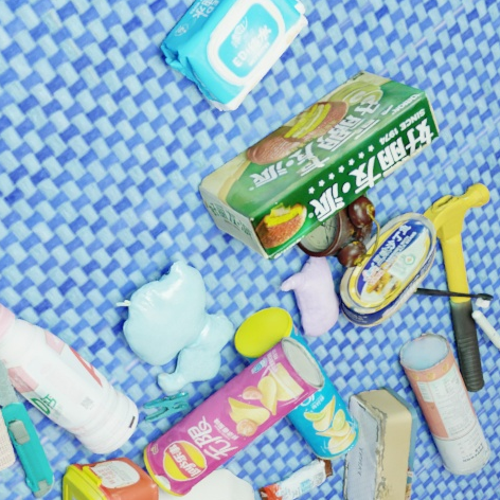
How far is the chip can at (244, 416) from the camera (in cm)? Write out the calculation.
Opposite edges: (154, 479), (312, 355)
Physical size across the view ≈ 22.1 cm
Apparent size = √((312 − 154)² + (479 − 355)²) = 201 px
Focal length ≈ 970 px
Depth = focal length × physical size ÷ apparent size = 970 × 22.1 ÷ 201 = 106.7 cm
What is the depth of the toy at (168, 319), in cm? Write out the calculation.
Opposite edges: (146, 284), (214, 377)
Physical size across the view ≈ 12.4 cm
Apparent size = √((214 − 146)² + (377 − 284)²) = 115 px
Depth = focal length × physical size ÷ apparent size = 970 × 12.4 ÷ 115 = 104.6 cm
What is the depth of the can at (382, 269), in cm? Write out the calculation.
Opposite edges: (431, 221), (348, 319)
Physical size across the view ≈ 15.2 cm
Apparent size = √((431 − 348)² + (319 − 221)²) = 128 px
Depth = focal length × physical size ÷ apparent size = 970 × 15.2 ÷ 128 = 115.2 cm
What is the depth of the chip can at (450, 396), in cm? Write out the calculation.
Opposite edges: (419, 336), (476, 472)
Physical size across the view ≈ 20.0 cm
Apparent size = √((476 − 419)² + (472 − 336)²) = 147 px
Depth = focal length × physical size ÷ apparent size = 970 × 20.0 ÷ 147 = 132.0 cm
